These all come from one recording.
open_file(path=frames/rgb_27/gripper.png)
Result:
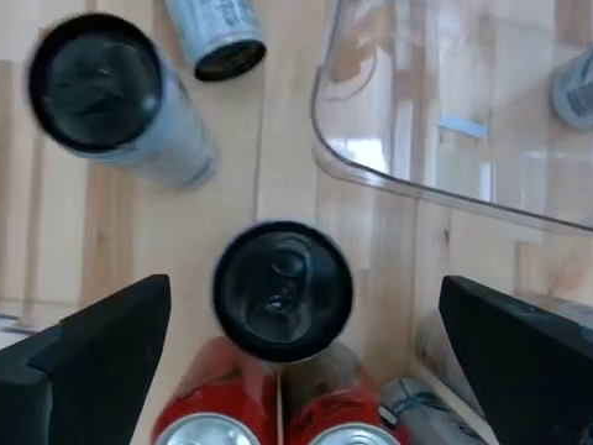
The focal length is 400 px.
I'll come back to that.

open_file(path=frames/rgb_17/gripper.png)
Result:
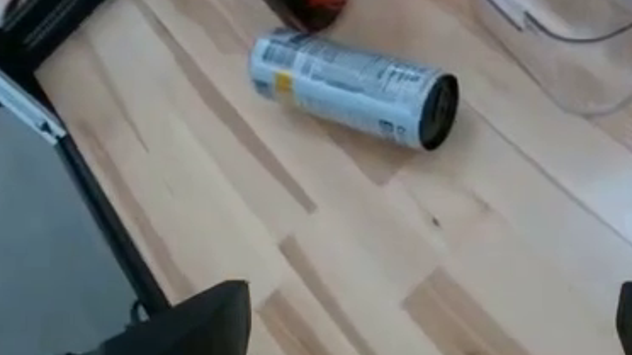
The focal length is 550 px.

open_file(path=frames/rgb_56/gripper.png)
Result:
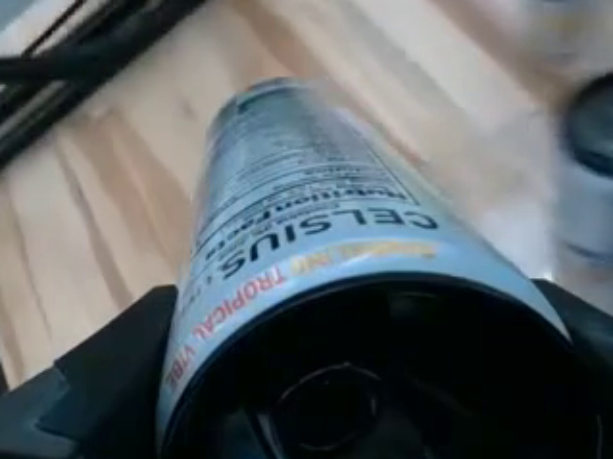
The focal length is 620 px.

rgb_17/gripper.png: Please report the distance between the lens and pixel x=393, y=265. Pixel x=393, y=265 sits about 38.2 cm away.
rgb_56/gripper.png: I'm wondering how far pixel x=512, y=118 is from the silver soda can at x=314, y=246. Looks like 43.6 cm.
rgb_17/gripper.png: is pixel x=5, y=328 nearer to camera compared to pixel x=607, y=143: nope
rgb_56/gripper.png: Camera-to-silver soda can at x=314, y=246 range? Estimated at 7.3 cm.
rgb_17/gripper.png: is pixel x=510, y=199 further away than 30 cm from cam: yep
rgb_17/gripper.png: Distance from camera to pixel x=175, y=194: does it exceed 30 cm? yep
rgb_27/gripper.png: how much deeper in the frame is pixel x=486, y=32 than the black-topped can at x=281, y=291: 16.5 cm farther.
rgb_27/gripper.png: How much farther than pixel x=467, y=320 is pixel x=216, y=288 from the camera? It's 5.7 cm farther away.
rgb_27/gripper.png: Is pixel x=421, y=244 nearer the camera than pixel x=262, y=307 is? nope
